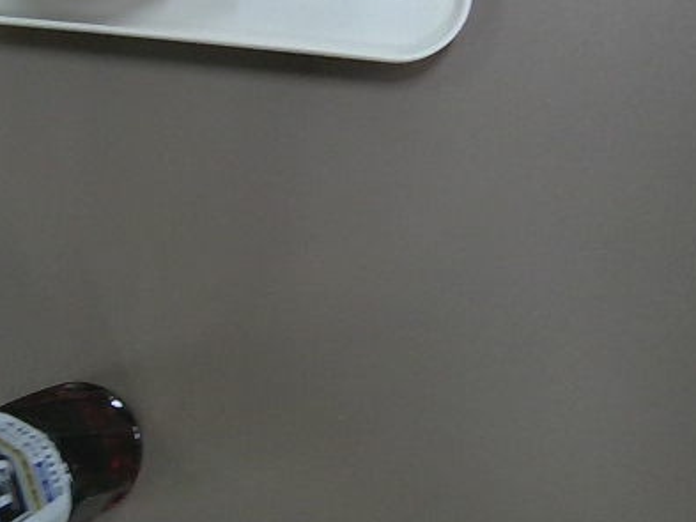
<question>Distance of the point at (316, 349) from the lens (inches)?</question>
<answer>Roughly 15.9 in from the viewpoint.</answer>
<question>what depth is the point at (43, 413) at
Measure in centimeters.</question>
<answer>Looks like 33.0 cm.</answer>
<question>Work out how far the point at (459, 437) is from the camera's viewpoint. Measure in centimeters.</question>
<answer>About 39.9 cm from the camera.</answer>
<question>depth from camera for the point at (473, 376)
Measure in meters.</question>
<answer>The camera is 0.400 m from the point at (473, 376).</answer>
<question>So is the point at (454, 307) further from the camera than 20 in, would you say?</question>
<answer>No</answer>
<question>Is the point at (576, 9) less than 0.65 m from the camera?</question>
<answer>Yes</answer>
